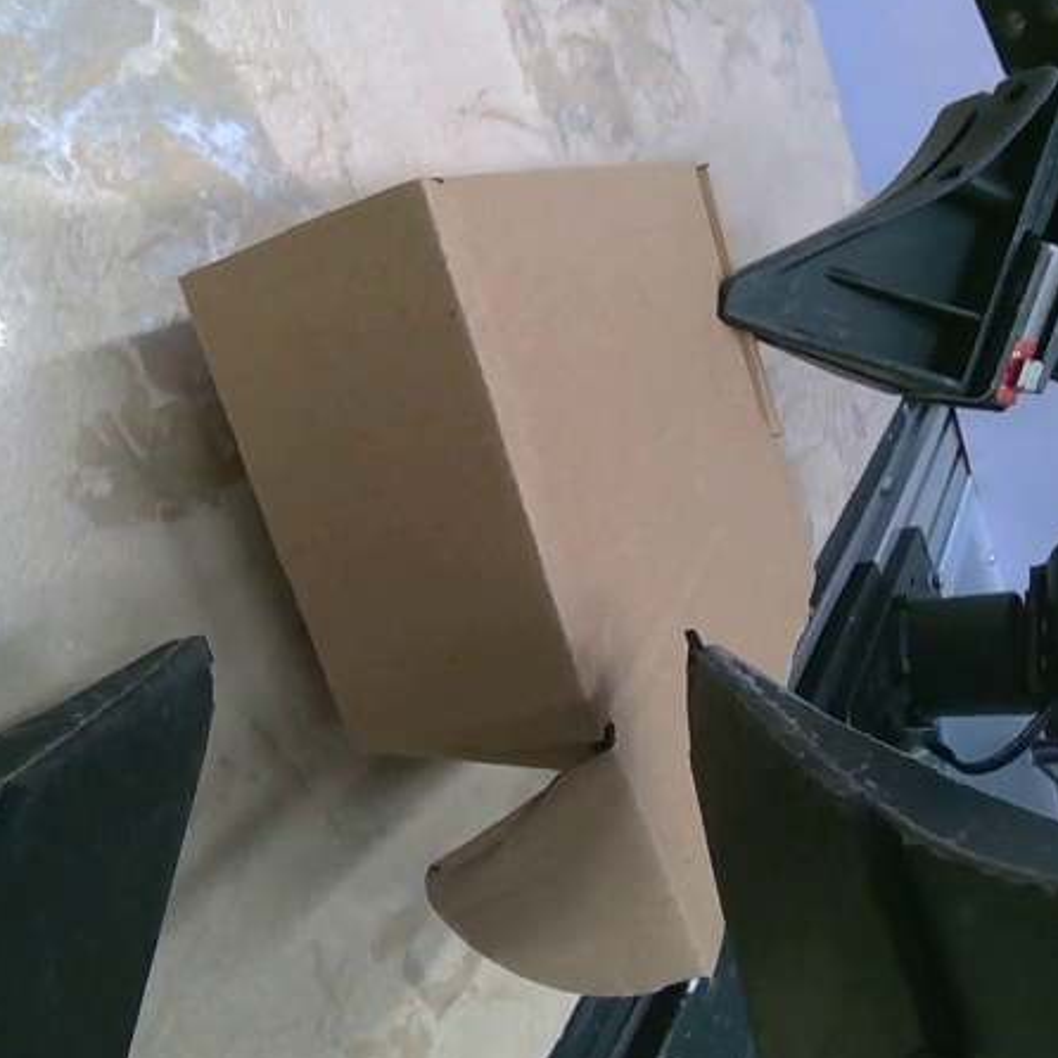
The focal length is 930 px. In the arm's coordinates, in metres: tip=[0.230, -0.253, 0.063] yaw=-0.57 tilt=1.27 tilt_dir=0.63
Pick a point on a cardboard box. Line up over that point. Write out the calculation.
Cardboard box: at (499, 418)
Going straight down, the gripper lands at: (379, 668)
Gap right in the picture: about -0.009 m (measured parallel to the ground, though from here the point appears right of the landing spot)
Gap up in the picture: about 0.035 m
Picture right, in the arm's axes = (cos(yaw), sin(yaw)) = (cos(-0.57), sin(-0.57)) = (0.842, -0.540)
Picture up, in the arm's axes = (-sin(yaw), cos(yaw)) = (0.540, 0.842)
Move = gap right * picture right + gap up * picture up = -0.009 * (0.842, -0.540) + 0.035 * (0.540, 0.842) = (0.011, 0.034) m
Goal = tip + move = (0.230, -0.253) + (0.011, 0.034) = (0.241, -0.219) m
Distance to move = sqrt(0.011^2 + 0.034^2) = 0.036 m
Lined up before the move (within 0.02 m)? 0.036 >= 0.02, so no
